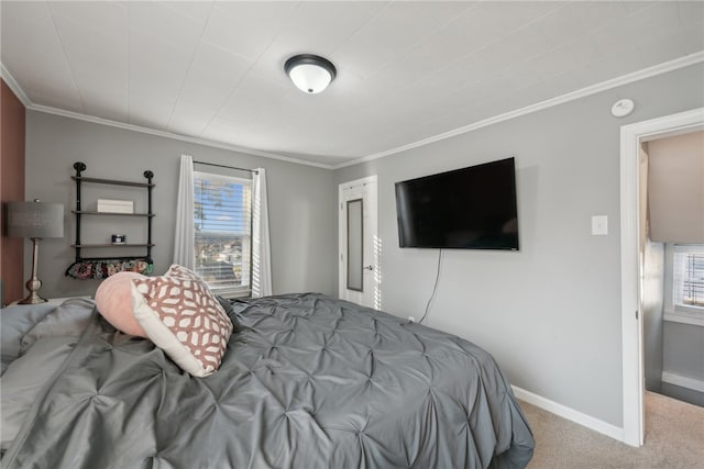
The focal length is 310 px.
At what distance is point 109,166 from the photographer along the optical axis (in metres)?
3.00

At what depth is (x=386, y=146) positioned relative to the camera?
3734 millimetres

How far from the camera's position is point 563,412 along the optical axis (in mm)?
2412

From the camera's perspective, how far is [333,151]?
12.9 feet

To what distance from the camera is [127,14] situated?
5.12 feet

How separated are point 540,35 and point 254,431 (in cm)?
232

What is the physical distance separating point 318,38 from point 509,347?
285 cm

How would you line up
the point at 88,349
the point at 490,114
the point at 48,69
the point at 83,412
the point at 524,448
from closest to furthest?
1. the point at 83,412
2. the point at 88,349
3. the point at 524,448
4. the point at 48,69
5. the point at 490,114

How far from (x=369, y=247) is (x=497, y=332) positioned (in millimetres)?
1887

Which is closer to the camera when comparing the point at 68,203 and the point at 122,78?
the point at 122,78

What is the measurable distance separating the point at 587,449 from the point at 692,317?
230cm

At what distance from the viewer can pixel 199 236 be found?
142 inches

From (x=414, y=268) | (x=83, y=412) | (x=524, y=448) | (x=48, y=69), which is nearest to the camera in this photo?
(x=83, y=412)

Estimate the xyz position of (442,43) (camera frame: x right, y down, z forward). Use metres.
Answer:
(0.53, -1.11, 1.78)

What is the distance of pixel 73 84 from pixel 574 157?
3.81 meters

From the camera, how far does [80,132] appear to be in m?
2.86

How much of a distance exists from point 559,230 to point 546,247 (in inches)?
6.8

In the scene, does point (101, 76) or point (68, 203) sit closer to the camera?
point (101, 76)

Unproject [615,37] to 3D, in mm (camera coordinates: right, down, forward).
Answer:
(1486, -1111, 1729)

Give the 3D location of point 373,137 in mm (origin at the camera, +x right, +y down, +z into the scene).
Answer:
(240, -1082, 3426)

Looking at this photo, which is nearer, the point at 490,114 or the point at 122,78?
the point at 122,78

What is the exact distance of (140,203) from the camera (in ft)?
10.4

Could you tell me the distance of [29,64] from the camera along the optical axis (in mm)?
2004
